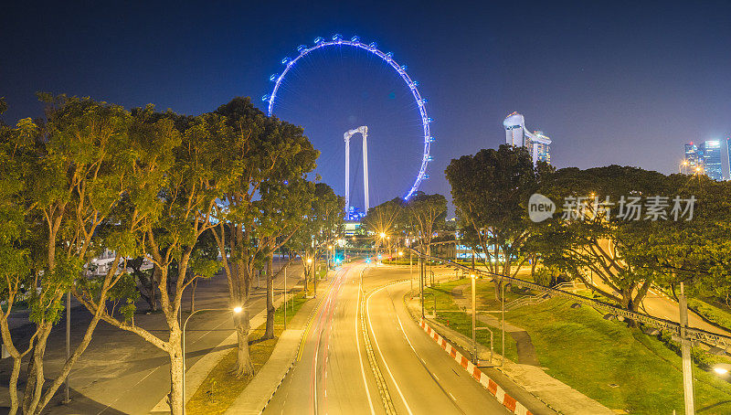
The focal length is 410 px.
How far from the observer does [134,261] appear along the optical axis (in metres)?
49.4

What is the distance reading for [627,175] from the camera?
106 feet

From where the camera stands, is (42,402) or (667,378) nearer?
(42,402)

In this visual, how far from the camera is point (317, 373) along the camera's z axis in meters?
30.0

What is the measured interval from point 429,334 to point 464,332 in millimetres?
3964

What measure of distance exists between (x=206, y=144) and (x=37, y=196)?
7838 mm

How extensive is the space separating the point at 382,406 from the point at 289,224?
14940 millimetres

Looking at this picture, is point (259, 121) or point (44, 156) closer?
point (44, 156)

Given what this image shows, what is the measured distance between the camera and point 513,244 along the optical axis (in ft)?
175

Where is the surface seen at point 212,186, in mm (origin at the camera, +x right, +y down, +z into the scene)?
(-10366, -1454, 27828)

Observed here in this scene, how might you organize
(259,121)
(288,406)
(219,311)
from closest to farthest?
(288,406)
(259,121)
(219,311)

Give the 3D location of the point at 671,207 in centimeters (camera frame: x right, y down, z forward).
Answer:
(2056, -3, 2764)

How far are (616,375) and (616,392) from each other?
9.97 feet

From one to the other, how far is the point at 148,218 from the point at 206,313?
37.2 meters

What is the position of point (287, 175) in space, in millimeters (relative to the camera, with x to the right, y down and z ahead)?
(-5945, -2468, 31266)

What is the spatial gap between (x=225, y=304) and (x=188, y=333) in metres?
17.4

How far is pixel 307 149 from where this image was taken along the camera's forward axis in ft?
107

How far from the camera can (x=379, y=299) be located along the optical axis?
62.3 metres

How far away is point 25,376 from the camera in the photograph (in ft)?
93.0

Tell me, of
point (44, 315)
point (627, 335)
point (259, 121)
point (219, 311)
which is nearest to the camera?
point (44, 315)

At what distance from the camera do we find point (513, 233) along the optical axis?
52469 mm

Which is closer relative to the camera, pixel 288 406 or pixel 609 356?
pixel 288 406

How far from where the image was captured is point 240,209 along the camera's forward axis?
25.1 m
